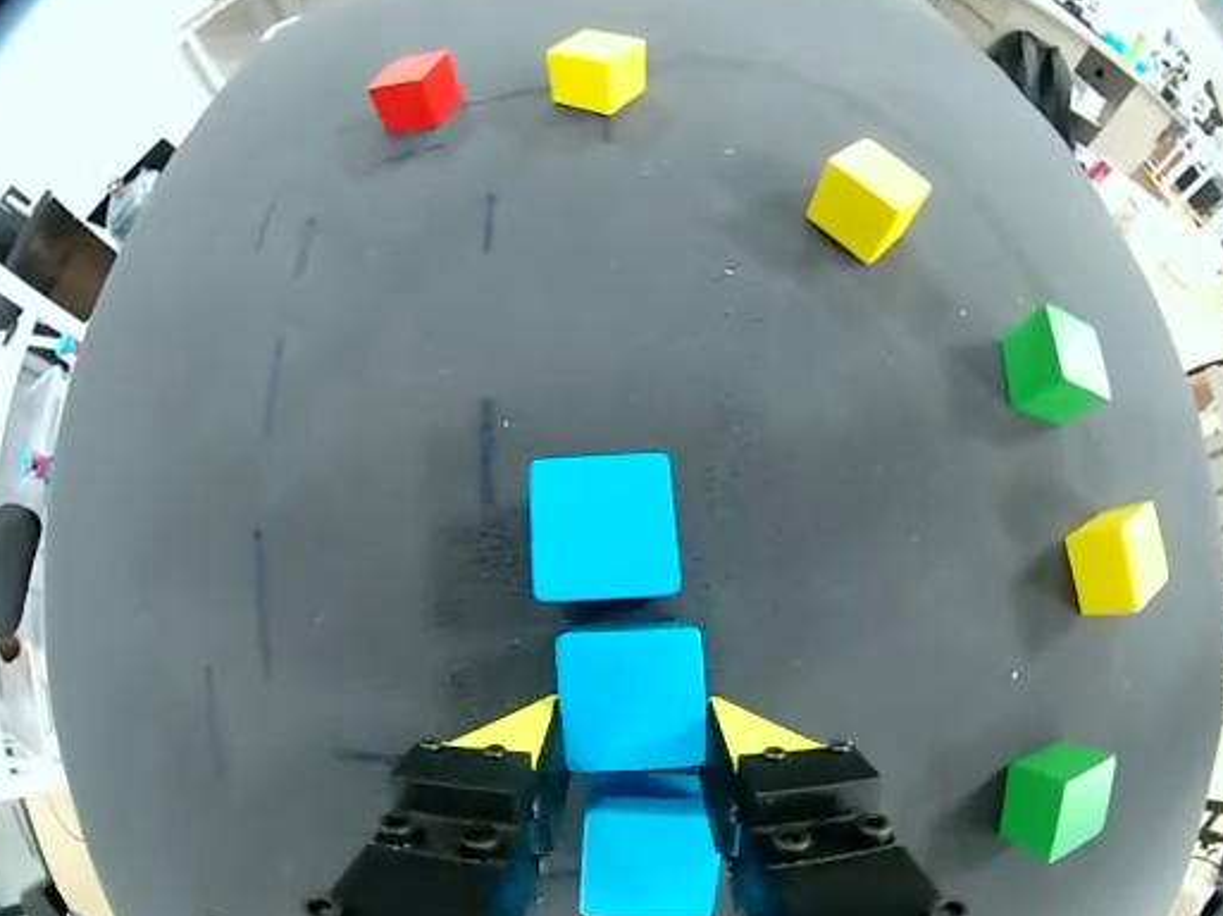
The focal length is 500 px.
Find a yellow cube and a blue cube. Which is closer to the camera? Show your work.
Yellow cube: pixel (866, 199), depth ~ 12.5 cm
Blue cube: pixel (601, 509), depth ~ 10.3 cm
Comparison: 10.3 < 12.5
Closer to the camera: blue cube
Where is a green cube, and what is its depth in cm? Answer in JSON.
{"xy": [1052, 354], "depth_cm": 11.5}
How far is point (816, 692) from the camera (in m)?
0.124
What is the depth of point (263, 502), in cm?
13.3
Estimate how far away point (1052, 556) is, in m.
0.130
